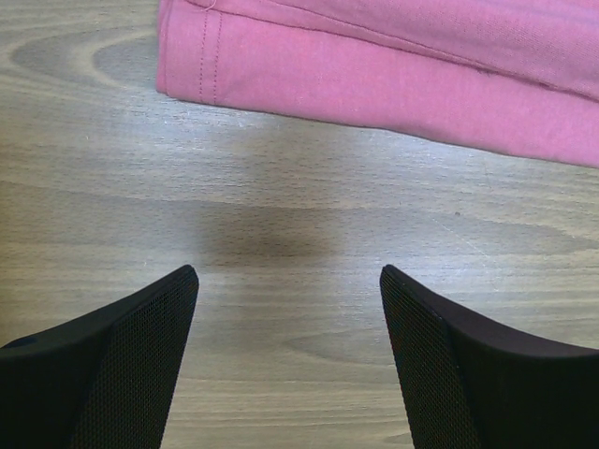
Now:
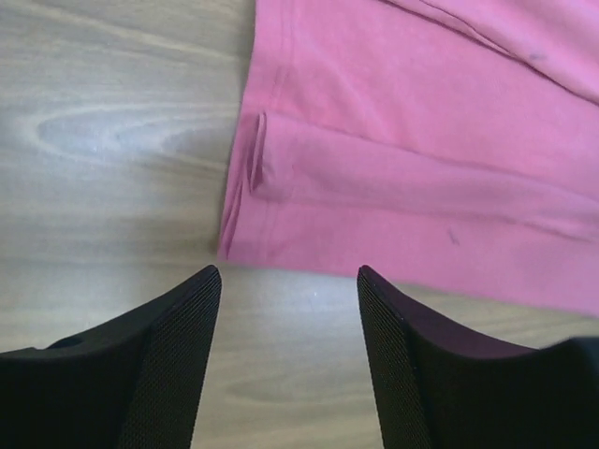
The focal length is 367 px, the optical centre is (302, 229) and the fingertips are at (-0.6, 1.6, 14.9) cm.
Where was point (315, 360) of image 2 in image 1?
[382, 318]
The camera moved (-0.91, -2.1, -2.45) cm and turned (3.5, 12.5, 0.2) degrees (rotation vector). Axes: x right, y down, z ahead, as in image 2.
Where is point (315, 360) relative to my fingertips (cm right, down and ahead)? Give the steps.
Match in image 1: (382, 318)
Lens distortion: small
Without the rotation = (382, 318) rotated by (-3.5, -12.5, -0.2) degrees = (302, 340)
Parallax in y = 340 - 360 = -20 px
Pixels from centre = 340 - 229 = 111 px
Depth = (focal length * move down - pixels from centre * move ahead) / parallax = (367 * (-2.1) - 111 * (-2.45)) / (-20) = (-770.7 - (-271.95)) / (-20) = -498.75 / (-20) = 24.9 cm
Right of the camera = (x - centre x) * depth / focal length = (315 - 302) * 24.9 / 367 = 0.9 cm
Down from the camera = (y - centre y) * depth / focal length = (360 - 229) * 24.9 / 367 = 8.9 cm
From the fingertips = (right, down, depth) - fingertips = (0.9, 8.9, 24.9) - (-0.6, 1.6, 14.9) = (1.5, 7.3, 10.0) cm
Between the fingers? no
